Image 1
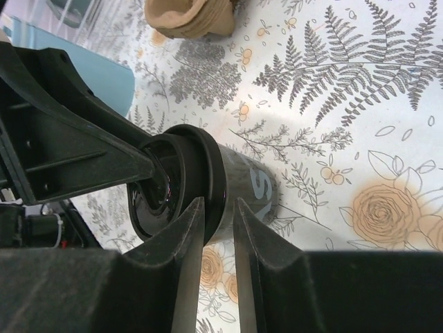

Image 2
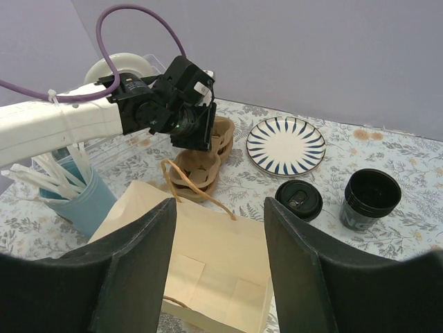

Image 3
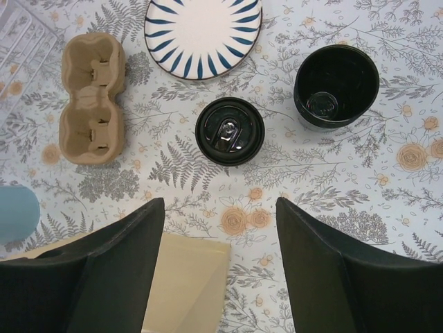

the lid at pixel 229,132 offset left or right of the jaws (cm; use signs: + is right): 1.1
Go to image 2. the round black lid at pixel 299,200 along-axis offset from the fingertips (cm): 20.5
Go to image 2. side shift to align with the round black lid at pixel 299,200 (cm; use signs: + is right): 14.6
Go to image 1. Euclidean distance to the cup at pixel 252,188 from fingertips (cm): 4.8
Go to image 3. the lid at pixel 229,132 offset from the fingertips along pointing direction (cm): 17.2
